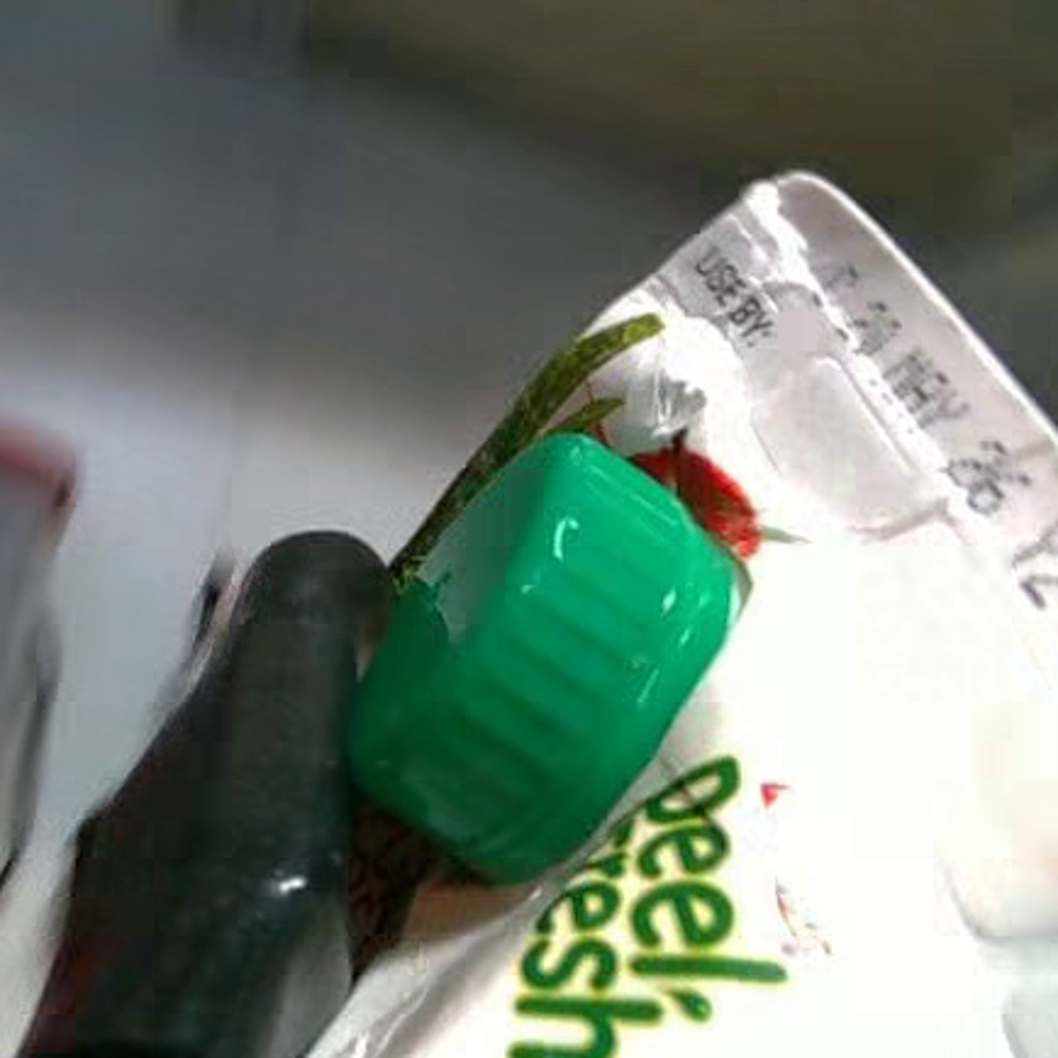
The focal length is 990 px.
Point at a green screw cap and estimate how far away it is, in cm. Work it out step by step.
Position in the image: (547, 656)
Endpoints: (417, 827), (659, 488)
Size in the image = √((659 - 417)² + (827 - 488)²) = 417 px
Real size ≈ 2.8 cm
Distance = focal length × real size / size in the image = 990 × 2.8 / 417 = 6.6 cm
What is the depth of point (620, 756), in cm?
6.1
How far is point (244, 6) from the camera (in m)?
0.564
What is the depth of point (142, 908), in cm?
6.7
